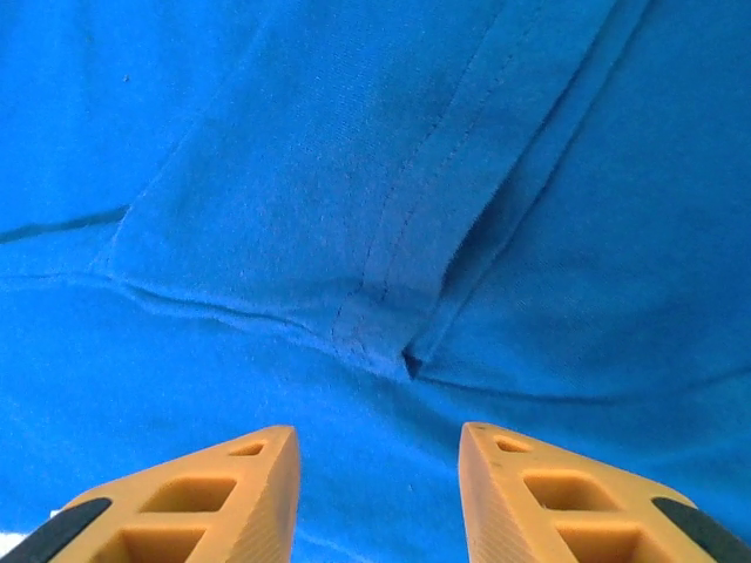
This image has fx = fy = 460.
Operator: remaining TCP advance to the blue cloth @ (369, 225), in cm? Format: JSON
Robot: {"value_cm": 4.8}
